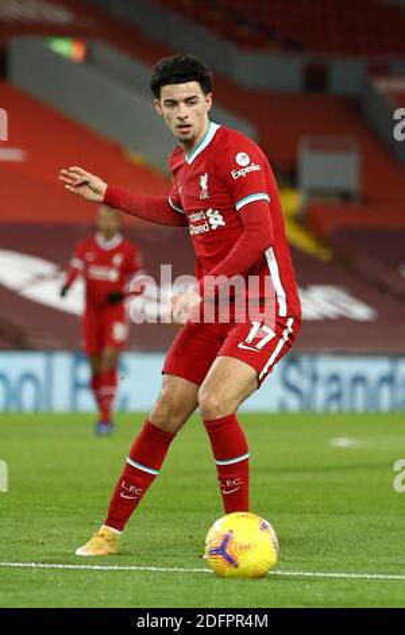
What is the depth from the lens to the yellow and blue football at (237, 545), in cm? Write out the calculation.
Edge pixels: (204, 547), (278, 547)
Actual size across the line of sight ≈ 30.2 cm
Size in the image = 278 - 204 = 74 px
Focal length ≈ 3400 px
Depth = focal length * actual size / size in the image = 3400 * 30.2 / 74 = 1387.6 cm
